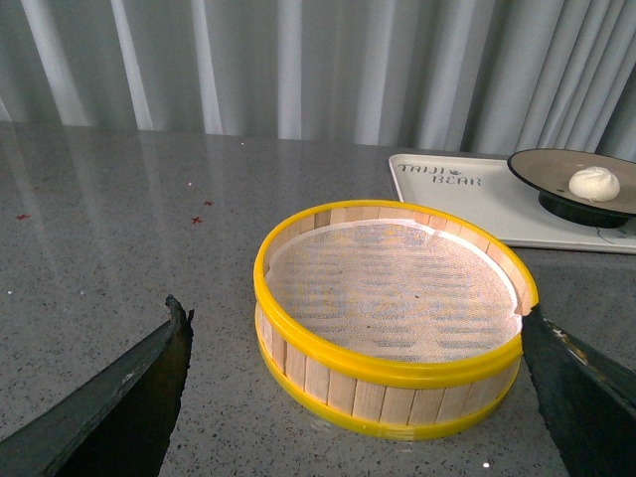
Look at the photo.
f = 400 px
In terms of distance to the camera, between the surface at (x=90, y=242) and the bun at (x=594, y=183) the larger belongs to the bun at (x=594, y=183).
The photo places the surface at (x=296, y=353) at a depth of 25 cm.
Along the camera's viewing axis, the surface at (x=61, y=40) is 69 cm out.
